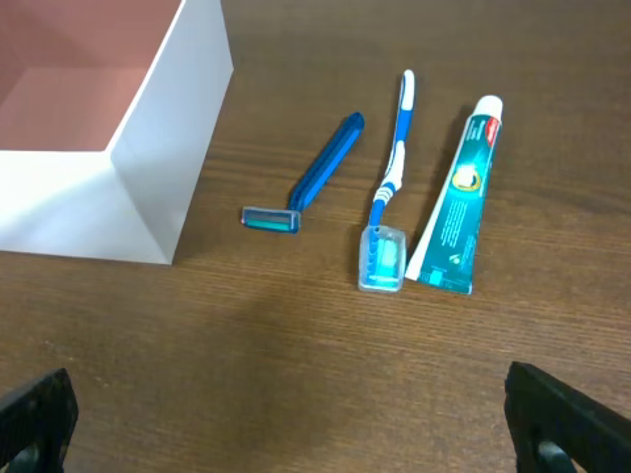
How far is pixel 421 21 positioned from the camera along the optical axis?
38.5 cm

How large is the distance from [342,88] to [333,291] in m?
0.175

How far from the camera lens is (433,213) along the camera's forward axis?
25.2 centimetres

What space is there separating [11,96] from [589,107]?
45.4cm

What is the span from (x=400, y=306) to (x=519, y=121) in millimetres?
171

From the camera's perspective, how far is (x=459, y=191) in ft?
0.831

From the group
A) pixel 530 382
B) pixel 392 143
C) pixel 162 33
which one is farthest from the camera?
pixel 162 33

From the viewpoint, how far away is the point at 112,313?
9.07 inches

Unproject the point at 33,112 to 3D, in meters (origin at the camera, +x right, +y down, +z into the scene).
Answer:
(-0.232, -0.102, 0.329)

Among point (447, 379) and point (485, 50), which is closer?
point (447, 379)

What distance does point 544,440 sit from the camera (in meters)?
0.085

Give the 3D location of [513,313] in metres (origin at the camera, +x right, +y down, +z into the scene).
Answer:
(0.101, 0.040, 0.229)

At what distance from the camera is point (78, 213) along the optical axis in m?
0.209

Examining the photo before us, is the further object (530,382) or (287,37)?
(287,37)

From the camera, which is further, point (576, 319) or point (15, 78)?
point (15, 78)

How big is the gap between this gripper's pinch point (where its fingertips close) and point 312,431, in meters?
0.117

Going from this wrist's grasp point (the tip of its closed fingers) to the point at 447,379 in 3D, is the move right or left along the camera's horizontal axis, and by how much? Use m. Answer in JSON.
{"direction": "right", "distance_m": 0.071}

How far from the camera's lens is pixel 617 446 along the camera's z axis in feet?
0.222

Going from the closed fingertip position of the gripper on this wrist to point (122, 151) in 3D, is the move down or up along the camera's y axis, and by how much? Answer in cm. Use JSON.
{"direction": "up", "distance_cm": 7.2}

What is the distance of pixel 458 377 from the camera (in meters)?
0.210

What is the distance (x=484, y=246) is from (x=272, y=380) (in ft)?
0.461

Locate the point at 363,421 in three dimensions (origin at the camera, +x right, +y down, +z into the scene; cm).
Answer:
(2.2, 8.5, 20.0)

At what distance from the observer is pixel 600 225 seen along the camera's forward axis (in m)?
0.259

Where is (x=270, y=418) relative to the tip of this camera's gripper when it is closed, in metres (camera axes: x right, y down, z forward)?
(-0.013, 0.052, 0.106)

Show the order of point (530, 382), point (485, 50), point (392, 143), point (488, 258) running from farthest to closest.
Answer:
point (485, 50) → point (392, 143) → point (488, 258) → point (530, 382)

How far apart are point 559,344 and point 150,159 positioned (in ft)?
0.730

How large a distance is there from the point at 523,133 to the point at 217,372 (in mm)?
253
